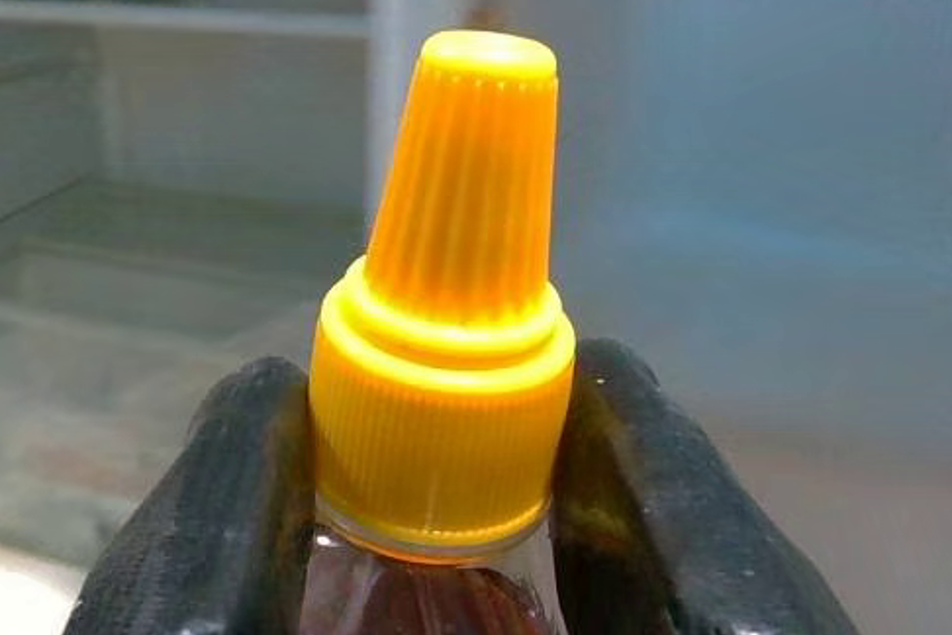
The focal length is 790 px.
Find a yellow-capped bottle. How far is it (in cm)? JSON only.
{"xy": [443, 357], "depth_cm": 7.2}
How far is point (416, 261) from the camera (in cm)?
7.1
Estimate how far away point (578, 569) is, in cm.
8.1
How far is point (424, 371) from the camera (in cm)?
7.2
